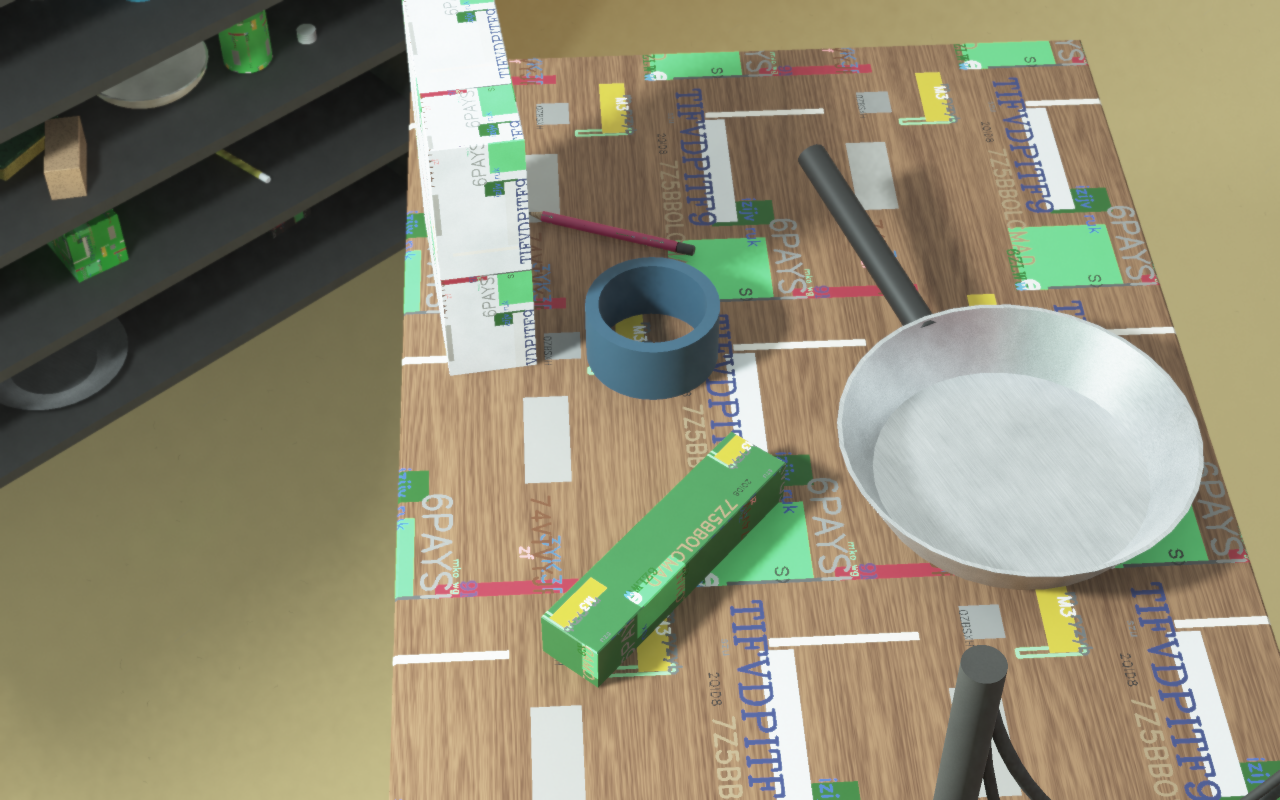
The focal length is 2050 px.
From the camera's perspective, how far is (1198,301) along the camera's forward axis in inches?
110.35

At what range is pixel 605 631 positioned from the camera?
1.25 meters

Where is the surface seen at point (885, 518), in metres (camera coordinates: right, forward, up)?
(0.156, 1.304, -0.075)

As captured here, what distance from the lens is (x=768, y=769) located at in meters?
1.23

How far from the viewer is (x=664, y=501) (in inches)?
52.14

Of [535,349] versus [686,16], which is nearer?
[535,349]

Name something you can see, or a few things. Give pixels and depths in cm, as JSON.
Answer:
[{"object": "box", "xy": [472, 182], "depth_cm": 132.2}]

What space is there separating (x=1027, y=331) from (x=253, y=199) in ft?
4.85

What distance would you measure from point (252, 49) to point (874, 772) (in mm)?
1610

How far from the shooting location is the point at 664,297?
1.48m

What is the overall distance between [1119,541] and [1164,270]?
5.183 ft

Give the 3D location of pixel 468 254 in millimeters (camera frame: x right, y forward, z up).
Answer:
(-114, 1367, 97)

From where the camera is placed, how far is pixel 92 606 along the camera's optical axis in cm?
245.3

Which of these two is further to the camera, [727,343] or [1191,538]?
[727,343]

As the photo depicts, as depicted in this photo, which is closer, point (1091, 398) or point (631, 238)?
point (1091, 398)

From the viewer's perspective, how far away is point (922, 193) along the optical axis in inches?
62.22

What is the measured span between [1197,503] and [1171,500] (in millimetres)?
41

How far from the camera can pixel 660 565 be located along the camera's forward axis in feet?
4.23
